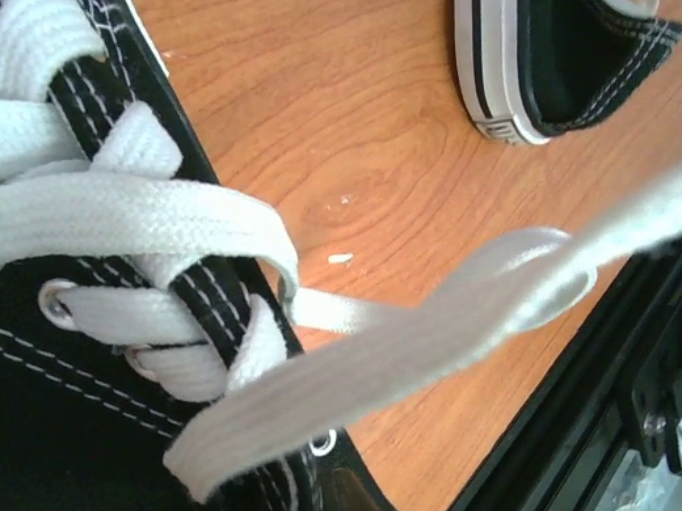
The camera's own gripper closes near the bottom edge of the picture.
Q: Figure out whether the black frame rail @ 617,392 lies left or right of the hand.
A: right
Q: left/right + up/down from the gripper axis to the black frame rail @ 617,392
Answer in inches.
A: right: 7.2, down: 3.7
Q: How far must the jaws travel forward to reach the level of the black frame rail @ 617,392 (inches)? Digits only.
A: 7.1
